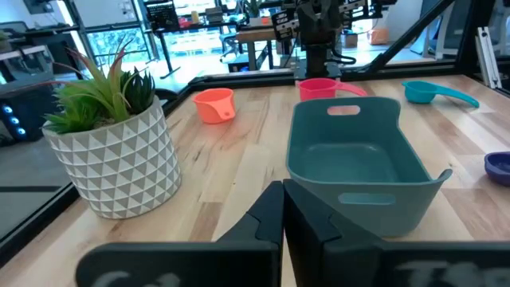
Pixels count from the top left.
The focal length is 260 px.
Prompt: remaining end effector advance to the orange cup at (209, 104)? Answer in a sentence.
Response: Ignoring sideways offset, the orange cup at (209, 104) is ahead of the fingertips along the gripper's pointing direction by 427 mm.

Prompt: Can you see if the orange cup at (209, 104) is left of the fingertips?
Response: Yep.

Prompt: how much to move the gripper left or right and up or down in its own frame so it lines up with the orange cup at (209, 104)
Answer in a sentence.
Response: Move the gripper 108 mm to the left and 46 mm down.

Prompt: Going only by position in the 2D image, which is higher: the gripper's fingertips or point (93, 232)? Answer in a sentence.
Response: The gripper's fingertips are higher in the 2D image.

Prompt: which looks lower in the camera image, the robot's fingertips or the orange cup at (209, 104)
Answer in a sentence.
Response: The robot's fingertips are lower in the camera image.

